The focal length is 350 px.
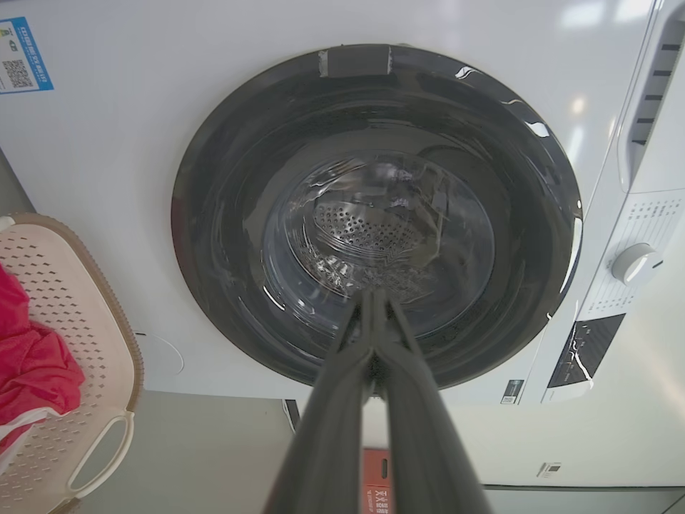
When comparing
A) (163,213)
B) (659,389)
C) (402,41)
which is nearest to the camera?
(402,41)

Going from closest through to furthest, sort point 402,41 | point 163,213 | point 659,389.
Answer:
point 402,41
point 163,213
point 659,389

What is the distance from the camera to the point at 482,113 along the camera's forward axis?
14.11 inches

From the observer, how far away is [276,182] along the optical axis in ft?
1.447

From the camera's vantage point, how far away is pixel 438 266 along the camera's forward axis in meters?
0.492

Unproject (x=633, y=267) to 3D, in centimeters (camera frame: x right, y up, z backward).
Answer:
(41.7, -1.4, -45.8)

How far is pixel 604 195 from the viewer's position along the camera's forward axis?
0.419m

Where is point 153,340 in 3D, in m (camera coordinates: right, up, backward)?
(-0.316, -0.140, -0.606)

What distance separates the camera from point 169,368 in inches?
25.12

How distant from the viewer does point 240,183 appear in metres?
0.431

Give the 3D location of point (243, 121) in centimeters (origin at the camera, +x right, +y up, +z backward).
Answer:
(-10.5, 14.4, -39.0)

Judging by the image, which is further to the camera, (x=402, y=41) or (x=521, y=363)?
(x=521, y=363)

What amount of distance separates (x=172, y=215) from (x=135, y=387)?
259 millimetres

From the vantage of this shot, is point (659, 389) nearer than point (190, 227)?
No

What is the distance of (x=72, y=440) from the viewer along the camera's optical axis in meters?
0.462

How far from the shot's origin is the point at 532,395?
1.962 ft

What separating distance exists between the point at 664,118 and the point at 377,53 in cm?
34.6

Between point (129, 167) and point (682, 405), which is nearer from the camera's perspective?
point (129, 167)

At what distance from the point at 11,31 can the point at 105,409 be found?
47.4 centimetres

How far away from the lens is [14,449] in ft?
1.422

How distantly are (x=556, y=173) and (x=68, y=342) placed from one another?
0.660m

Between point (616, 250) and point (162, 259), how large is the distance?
646 mm

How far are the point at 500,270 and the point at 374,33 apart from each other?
12.01 inches
